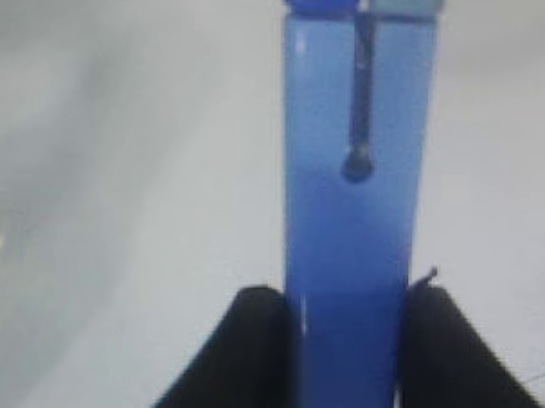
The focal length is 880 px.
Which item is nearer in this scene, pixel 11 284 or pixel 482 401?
pixel 482 401

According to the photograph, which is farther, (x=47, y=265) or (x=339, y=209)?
(x=47, y=265)

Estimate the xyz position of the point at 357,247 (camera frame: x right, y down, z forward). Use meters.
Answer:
(0.010, 0.005, 0.109)

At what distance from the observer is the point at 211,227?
1.155ft

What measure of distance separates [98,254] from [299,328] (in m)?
0.243

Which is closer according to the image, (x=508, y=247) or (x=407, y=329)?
(x=407, y=329)

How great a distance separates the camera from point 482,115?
36.3 centimetres

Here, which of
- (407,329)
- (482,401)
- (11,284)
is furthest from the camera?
(11,284)

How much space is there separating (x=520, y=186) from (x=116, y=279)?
16.8 centimetres

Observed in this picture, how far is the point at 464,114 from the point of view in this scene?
0.362m

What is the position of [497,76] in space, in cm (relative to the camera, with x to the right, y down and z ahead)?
(9.4, -5.3, 36.4)

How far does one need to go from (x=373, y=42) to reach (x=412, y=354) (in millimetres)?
37

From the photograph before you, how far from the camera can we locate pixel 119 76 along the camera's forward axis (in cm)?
34.5

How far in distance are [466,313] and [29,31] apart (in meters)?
0.207

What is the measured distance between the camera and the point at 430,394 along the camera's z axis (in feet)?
0.311

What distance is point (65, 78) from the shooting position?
0.343 m

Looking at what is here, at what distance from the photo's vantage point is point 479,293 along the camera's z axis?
14.40 inches

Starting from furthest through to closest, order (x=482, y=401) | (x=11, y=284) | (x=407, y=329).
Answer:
(x=11, y=284) > (x=407, y=329) > (x=482, y=401)

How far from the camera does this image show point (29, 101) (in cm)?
34.2

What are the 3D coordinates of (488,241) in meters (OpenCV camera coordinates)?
(0.089, 0.016, 0.365)

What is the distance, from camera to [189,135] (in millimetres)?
349

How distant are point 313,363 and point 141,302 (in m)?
0.240

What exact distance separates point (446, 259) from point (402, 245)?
26.0 cm
